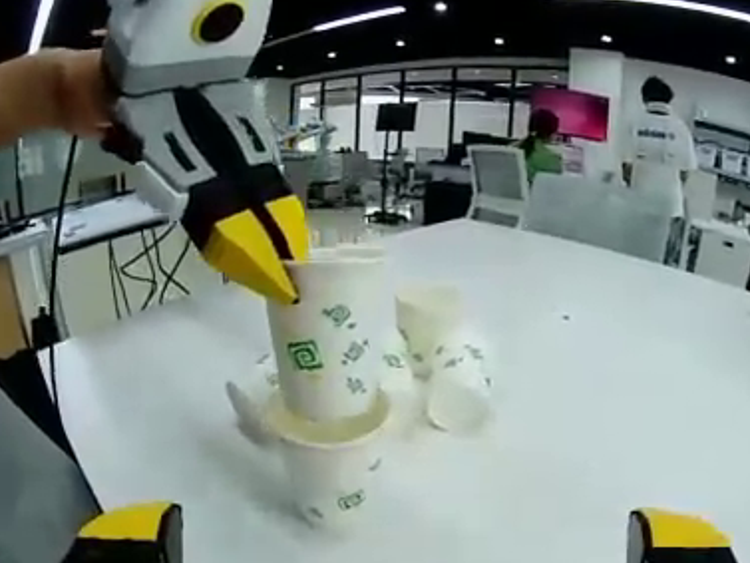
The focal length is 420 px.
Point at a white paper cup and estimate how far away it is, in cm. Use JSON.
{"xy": [460, 394], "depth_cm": 34.0}
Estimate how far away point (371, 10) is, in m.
3.583
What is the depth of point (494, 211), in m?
2.297
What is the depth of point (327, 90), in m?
5.179
